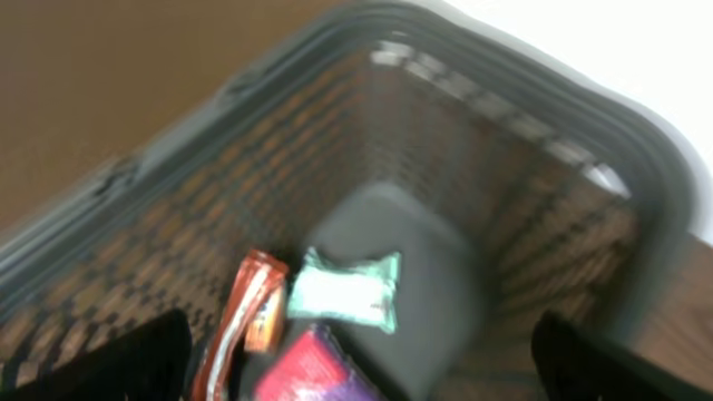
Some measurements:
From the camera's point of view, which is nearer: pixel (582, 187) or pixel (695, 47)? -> Comparing pixel (582, 187) and pixel (695, 47), the smaller distance from the camera belongs to pixel (582, 187).
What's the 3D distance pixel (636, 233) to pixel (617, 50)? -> Straight-line distance, pixel (636, 233) to pixel (617, 50): 26.7 cm.
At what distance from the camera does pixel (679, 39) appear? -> The photo places pixel (679, 39) at a depth of 35.0 cm.
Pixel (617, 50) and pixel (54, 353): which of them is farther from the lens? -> For pixel (617, 50) versus pixel (54, 353), the deeper object is pixel (617, 50).
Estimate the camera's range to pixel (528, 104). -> Along the camera's viewing axis, pixel (528, 104) is 25.7 cm out.
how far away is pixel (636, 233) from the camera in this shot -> From where the picture was taken, pixel (636, 233) is about 23.0 cm away.
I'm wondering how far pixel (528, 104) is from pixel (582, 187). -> The distance from pixel (582, 187) to pixel (528, 104) is 7.5 cm.
